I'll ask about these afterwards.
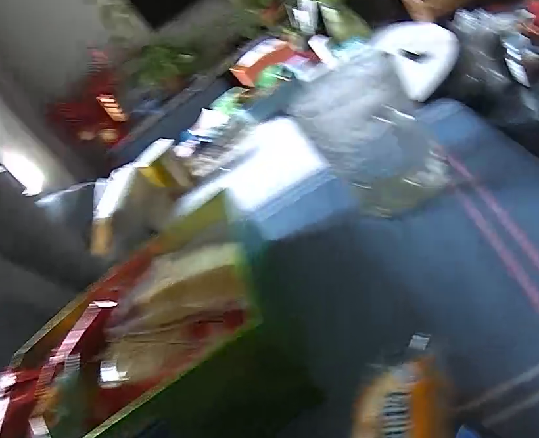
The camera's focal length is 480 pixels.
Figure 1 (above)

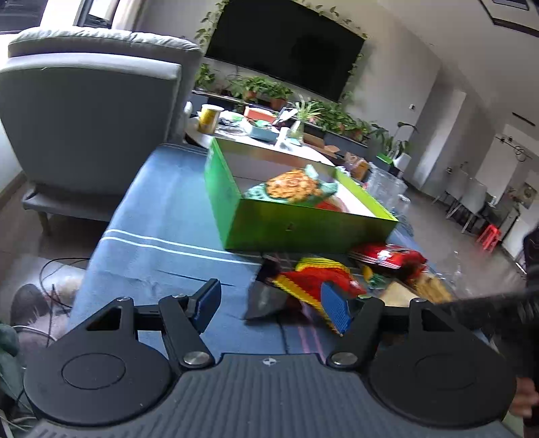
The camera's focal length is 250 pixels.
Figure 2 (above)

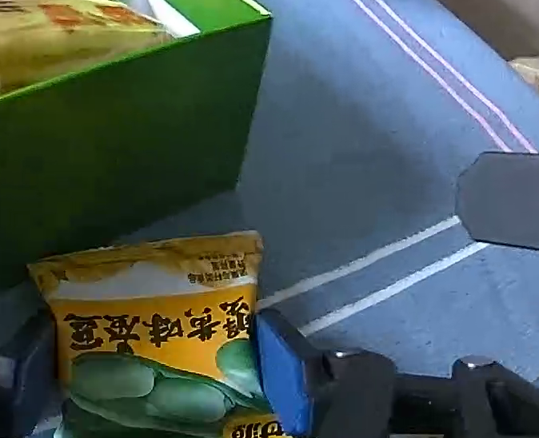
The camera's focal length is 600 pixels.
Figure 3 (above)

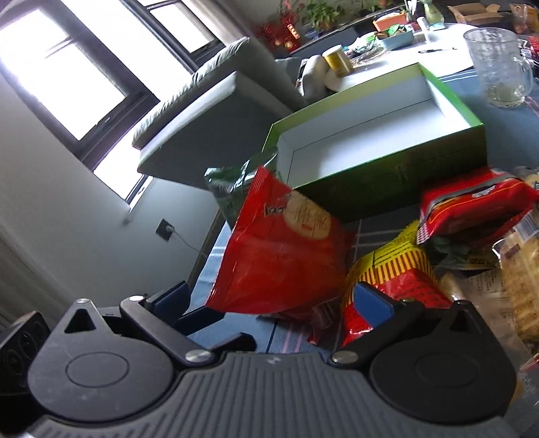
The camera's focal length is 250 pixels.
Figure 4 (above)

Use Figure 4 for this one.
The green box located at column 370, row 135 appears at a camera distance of 13.1 inches.
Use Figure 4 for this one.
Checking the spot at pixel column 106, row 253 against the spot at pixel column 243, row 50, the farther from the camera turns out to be the spot at pixel column 106, row 253.
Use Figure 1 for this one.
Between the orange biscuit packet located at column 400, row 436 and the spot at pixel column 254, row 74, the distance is 45.8 inches.
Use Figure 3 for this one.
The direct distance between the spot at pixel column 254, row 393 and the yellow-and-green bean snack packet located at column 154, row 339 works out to 1.0 inches.
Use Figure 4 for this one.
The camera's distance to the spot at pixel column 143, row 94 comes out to 47.5 inches.
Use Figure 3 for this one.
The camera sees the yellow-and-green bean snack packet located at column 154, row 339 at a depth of 5.3 inches.
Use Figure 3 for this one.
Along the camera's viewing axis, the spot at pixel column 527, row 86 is 10.9 inches out.
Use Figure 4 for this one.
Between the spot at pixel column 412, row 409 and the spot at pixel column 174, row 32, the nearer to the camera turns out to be the spot at pixel column 412, row 409.
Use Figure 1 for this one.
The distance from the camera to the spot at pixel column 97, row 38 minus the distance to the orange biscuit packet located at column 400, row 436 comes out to 84.2 inches.
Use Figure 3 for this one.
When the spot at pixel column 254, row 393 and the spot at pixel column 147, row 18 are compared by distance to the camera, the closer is the spot at pixel column 254, row 393.
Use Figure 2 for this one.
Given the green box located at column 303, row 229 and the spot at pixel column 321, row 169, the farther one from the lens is the spot at pixel column 321, row 169.
